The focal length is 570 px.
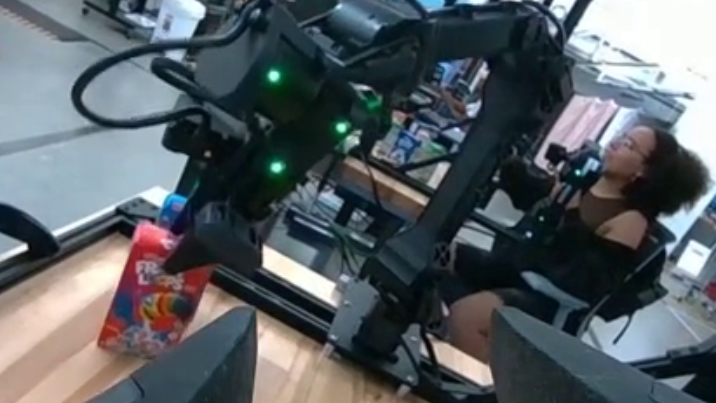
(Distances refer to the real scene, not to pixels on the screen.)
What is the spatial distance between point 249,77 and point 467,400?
0.517 m

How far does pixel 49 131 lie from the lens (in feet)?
9.997

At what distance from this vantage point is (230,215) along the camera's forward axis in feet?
1.379

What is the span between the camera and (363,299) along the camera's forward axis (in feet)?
2.524

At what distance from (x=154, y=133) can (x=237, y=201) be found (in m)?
3.599

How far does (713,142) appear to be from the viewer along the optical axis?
4786mm

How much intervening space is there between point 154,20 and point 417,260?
5.769m

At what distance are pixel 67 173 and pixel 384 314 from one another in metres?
2.515

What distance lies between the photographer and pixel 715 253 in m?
4.884

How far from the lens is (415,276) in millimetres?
659

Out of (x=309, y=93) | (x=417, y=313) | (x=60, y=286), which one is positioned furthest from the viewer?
(x=417, y=313)

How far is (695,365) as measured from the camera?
653mm

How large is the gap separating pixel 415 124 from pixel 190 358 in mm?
2129

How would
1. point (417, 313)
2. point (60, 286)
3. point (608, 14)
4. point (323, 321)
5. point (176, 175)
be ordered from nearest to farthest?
point (60, 286) < point (417, 313) < point (323, 321) < point (176, 175) < point (608, 14)

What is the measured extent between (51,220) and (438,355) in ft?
6.717

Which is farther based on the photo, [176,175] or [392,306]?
[176,175]

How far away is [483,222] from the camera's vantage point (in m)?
1.813

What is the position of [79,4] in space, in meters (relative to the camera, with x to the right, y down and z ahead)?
(-2.819, -1.986, 5.663)

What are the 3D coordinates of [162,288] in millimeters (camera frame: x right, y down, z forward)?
(-180, 80, 507)

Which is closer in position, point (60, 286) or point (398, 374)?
point (60, 286)

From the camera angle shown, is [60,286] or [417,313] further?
[417,313]

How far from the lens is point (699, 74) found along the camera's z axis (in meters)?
4.735

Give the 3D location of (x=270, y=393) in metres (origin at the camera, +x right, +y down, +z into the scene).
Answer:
(-0.092, 0.201, 0.576)
